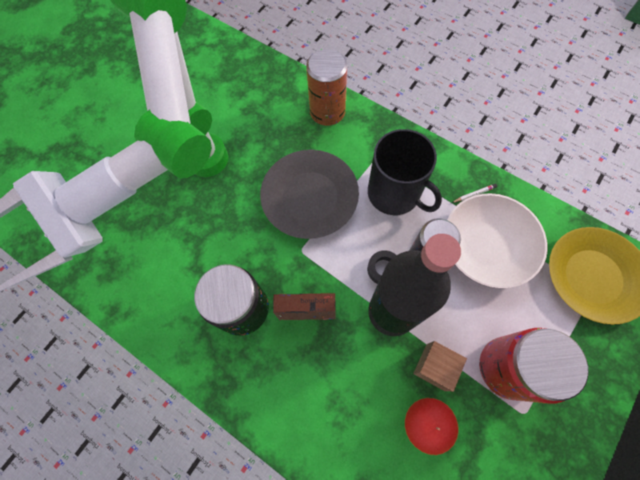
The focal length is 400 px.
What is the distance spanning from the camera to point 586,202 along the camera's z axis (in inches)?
64.79

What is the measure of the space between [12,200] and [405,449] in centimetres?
58.6

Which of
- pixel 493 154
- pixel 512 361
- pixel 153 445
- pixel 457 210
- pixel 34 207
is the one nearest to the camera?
pixel 34 207

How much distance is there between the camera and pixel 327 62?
635 mm

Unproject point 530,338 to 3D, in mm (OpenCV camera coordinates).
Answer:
(252, 118, 477)

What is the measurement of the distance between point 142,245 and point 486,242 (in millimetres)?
569

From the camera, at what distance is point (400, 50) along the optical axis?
1.95 meters

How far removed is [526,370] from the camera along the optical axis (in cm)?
46.5

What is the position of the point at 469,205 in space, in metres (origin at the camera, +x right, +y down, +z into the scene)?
(0.243, -0.057, 0.648)

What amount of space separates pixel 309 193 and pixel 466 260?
281 mm

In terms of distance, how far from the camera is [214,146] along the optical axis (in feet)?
2.26

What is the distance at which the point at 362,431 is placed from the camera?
0.56m

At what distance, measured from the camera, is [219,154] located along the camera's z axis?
0.69 m

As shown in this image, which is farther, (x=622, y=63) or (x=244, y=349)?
(x=622, y=63)

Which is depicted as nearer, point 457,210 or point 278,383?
point 278,383

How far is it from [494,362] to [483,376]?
52 millimetres

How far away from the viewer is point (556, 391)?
0.46 meters

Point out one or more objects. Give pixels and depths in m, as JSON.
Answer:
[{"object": "bottle", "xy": [414, 286], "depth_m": 0.397}, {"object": "box", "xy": [304, 306], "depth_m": 0.552}, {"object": "plate", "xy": [310, 194], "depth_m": 0.687}, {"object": "jar", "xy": [231, 300], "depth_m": 0.515}]
